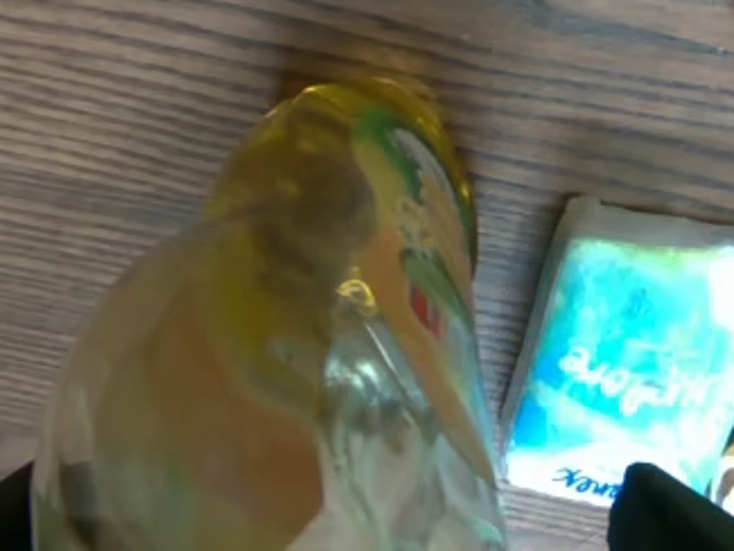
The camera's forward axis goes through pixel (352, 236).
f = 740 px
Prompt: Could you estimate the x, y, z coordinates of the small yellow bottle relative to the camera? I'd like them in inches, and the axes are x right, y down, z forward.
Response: -0.3, 0.9, 2.8

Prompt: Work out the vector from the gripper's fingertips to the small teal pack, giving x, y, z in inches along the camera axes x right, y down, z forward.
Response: 2.8, -0.9, 2.6

